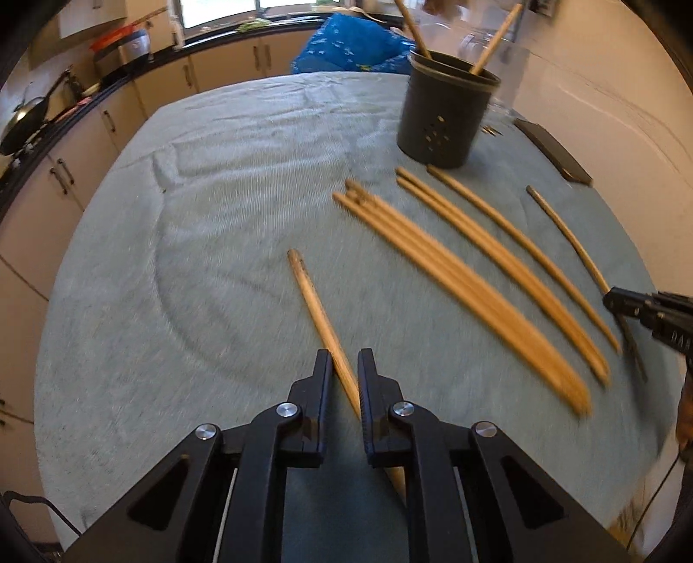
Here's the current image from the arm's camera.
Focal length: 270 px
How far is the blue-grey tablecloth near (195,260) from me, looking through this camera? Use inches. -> 6.2 in
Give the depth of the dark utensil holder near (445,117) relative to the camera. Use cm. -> 17.4 cm
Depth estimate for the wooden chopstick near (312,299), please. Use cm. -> 14.6 cm
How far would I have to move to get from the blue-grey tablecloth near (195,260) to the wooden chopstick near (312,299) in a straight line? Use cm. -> 8.7 cm
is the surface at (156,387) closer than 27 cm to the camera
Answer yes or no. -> Yes
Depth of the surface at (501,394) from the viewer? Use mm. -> 123 mm
